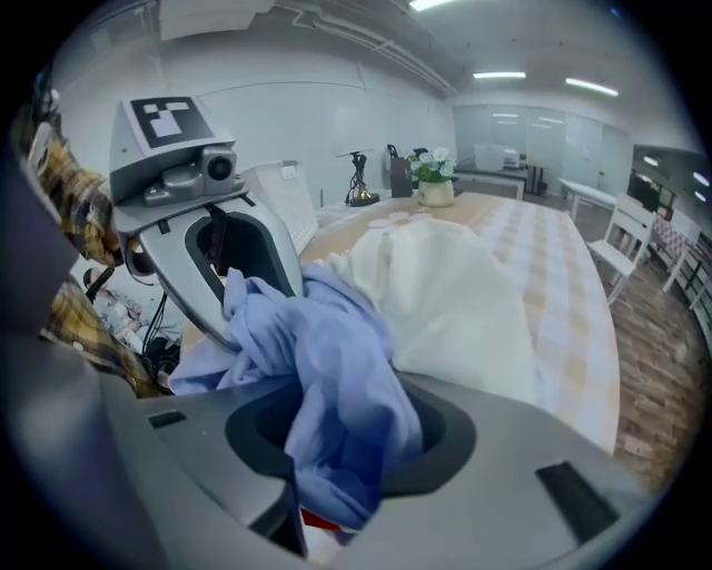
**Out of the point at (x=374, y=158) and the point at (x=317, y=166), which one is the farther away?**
The point at (x=374, y=158), I'd say.

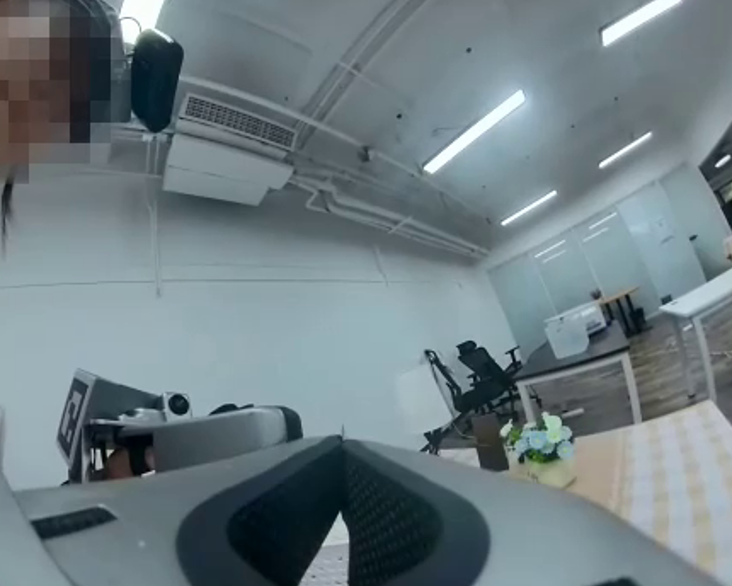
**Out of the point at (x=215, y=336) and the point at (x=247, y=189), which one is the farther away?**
The point at (x=247, y=189), I'd say.

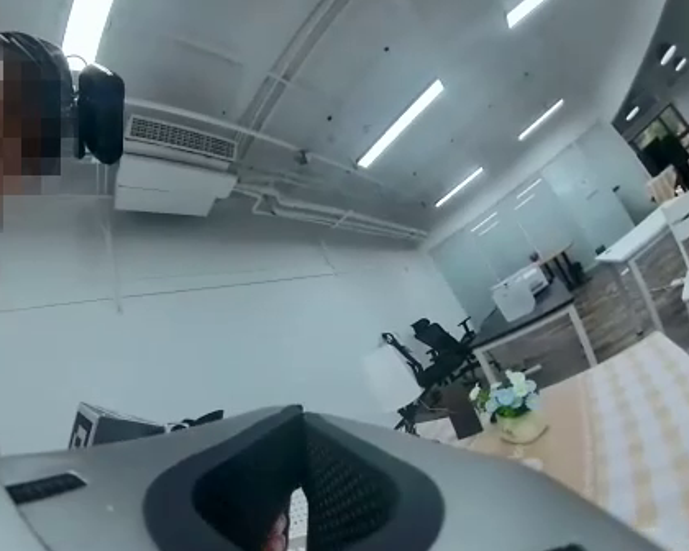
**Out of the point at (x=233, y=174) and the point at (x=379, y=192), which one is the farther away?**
The point at (x=379, y=192), I'd say.

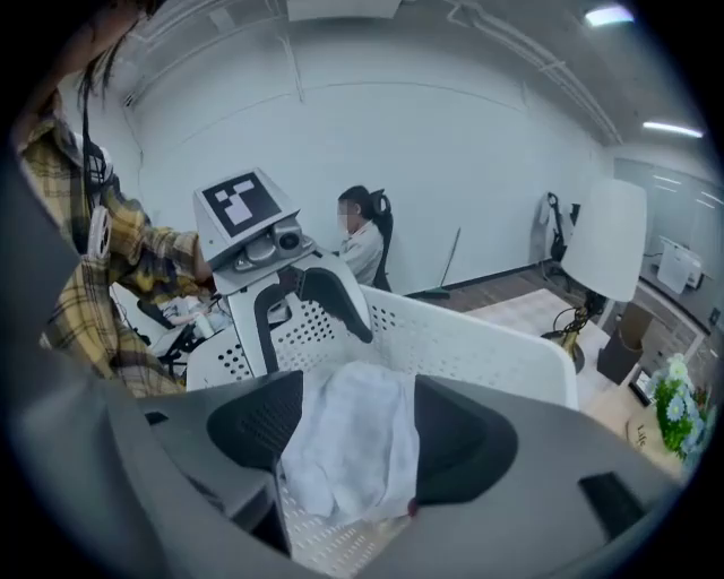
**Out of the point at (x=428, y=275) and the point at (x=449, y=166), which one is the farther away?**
The point at (x=428, y=275), I'd say.

